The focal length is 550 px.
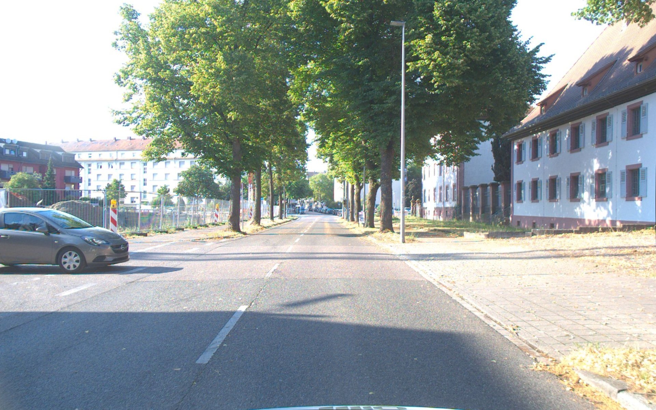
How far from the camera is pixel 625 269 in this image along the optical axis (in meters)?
11.5

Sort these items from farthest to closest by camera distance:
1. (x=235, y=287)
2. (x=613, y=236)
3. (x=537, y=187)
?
(x=537, y=187) → (x=613, y=236) → (x=235, y=287)

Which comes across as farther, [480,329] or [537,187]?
[537,187]

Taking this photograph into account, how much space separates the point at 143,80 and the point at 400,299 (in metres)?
23.4

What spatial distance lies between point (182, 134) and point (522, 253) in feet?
70.1

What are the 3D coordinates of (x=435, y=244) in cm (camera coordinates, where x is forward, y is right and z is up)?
(1982, 366, -146)

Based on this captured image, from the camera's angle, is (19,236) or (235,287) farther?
(19,236)

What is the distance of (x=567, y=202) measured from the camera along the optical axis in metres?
35.1

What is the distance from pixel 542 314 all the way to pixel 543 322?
55 cm

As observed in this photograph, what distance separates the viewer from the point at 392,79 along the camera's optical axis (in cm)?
2538

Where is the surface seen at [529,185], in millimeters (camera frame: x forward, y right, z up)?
(41728, 14804, 1205)

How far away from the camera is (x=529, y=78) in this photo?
78.6ft

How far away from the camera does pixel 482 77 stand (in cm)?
2360

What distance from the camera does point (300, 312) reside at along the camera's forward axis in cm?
748

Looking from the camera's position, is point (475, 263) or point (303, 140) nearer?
point (475, 263)

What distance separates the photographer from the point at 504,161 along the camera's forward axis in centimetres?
4788

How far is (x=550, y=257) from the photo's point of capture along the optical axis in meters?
14.1

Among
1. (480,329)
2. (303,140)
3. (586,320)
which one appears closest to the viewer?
(480,329)

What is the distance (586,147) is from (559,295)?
26.9m

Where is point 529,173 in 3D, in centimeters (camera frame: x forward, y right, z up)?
(4168, 1480, 203)

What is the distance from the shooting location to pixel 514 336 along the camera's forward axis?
6.16 metres

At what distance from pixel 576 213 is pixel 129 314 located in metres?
31.7

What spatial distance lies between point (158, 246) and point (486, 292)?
14248mm
